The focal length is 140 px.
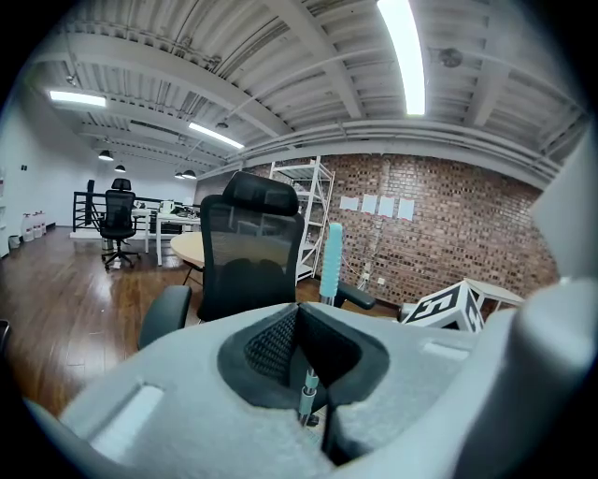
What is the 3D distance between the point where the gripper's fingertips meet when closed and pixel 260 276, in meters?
0.587

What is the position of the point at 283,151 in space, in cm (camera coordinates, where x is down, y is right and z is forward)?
(-217.8, -37.1, 323.6)

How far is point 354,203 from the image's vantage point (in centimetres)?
225.8

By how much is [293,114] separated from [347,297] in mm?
3202

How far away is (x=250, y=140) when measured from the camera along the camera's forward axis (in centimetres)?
337.5

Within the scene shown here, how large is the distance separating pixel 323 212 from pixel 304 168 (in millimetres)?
854

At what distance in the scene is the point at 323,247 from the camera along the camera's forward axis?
2.578 m

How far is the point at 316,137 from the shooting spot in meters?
2.381

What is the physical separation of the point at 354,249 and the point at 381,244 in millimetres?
444

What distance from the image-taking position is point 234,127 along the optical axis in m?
2.729

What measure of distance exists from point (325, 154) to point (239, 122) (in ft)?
6.800

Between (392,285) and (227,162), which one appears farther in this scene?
(227,162)

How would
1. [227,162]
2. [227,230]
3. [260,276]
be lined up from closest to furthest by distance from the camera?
[227,230]
[260,276]
[227,162]

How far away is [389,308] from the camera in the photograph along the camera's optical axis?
6.071ft

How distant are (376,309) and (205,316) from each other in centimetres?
217.3

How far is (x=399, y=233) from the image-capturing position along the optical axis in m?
1.851

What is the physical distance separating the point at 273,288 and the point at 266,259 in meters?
0.151

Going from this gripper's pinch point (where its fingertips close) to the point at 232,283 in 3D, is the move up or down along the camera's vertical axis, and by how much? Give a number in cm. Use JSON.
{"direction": "down", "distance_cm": 15.5}

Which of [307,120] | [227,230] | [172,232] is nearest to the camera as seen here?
[227,230]

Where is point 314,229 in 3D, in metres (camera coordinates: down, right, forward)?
(-0.140, 0.306, 2.645)

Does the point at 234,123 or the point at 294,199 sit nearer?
the point at 294,199

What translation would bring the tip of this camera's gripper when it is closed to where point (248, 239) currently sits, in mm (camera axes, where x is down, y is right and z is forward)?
(-40, -241, 522)

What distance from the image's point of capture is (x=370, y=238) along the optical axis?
2.106m

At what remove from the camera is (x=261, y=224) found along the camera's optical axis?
66.7cm

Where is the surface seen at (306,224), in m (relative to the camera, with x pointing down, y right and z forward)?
(-0.191, 0.114, 2.054)

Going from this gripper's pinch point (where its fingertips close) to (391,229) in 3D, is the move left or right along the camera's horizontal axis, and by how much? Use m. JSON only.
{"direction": "right", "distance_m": 1.409}

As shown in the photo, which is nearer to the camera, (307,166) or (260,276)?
(260,276)
